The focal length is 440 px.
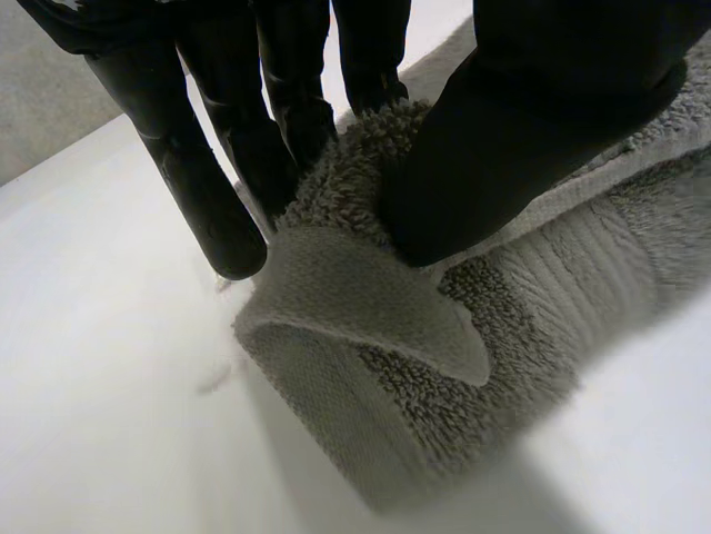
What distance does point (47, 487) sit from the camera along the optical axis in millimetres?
199

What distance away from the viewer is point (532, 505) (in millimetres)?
128

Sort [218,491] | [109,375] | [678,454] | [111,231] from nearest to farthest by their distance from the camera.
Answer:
[678,454] → [218,491] → [109,375] → [111,231]

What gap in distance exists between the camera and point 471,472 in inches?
5.32

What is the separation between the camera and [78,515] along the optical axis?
0.596 ft

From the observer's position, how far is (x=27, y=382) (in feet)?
0.861

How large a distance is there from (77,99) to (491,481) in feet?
2.268

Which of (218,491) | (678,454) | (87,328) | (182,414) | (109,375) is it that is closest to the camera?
(678,454)

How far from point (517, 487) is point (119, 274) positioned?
0.287 meters

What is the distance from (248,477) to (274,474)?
11mm

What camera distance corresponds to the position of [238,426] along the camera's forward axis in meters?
0.183

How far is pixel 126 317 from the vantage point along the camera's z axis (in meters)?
0.268

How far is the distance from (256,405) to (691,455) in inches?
6.00

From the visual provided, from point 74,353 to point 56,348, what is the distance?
0.072 ft

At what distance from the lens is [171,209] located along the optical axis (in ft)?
1.133

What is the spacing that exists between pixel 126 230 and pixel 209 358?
0.631ft

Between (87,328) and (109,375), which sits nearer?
(109,375)

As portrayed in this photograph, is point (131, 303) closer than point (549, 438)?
No

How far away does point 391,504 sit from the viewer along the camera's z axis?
13.9 cm

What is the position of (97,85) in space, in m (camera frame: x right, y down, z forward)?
(-0.356, -0.255, 0.593)

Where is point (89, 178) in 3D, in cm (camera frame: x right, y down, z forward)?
(-29.3, -10.1, 47.5)

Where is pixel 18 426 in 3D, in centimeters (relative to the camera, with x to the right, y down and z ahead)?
(-18.6, 8.6, 23.7)

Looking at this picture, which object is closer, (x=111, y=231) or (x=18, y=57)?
(x=111, y=231)
